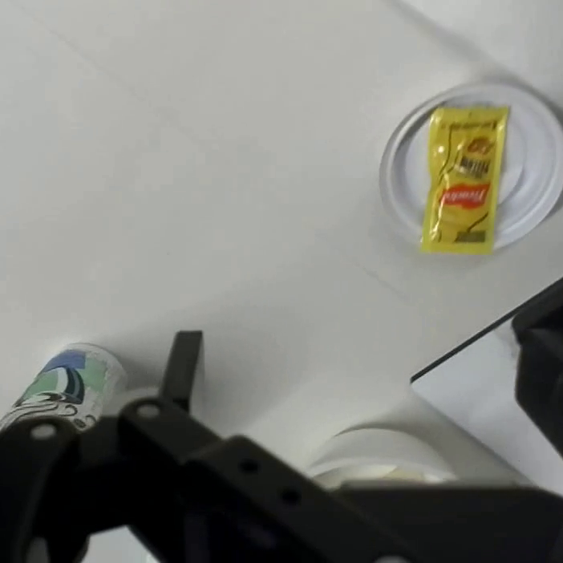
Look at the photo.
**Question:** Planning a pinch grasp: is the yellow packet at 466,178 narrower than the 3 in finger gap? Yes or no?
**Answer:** yes

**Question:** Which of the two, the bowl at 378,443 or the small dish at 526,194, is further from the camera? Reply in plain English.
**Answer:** The bowl is the farther one.

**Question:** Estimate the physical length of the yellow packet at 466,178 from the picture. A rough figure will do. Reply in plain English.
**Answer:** Roughly 3 in at its longest.

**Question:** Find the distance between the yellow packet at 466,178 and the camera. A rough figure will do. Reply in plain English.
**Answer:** It's about 12 in away.

